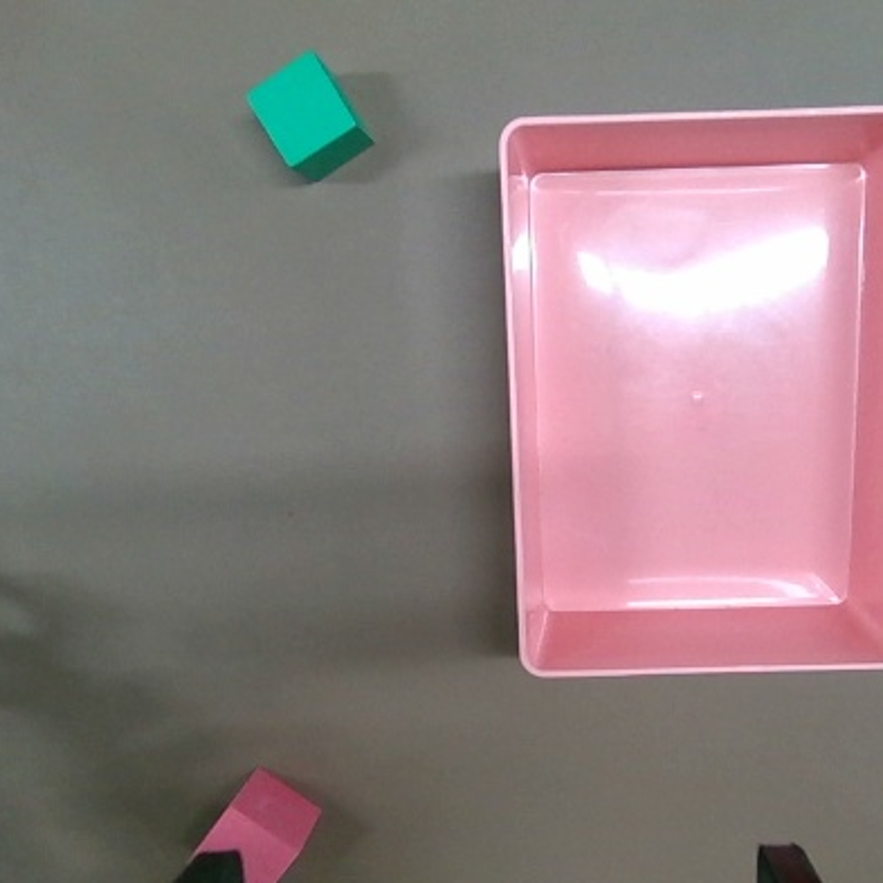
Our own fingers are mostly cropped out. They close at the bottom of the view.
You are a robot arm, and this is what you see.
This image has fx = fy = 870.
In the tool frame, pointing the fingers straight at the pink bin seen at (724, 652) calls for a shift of 119 millimetres to the right and 55 millimetres down.
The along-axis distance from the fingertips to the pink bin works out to 385 millimetres.
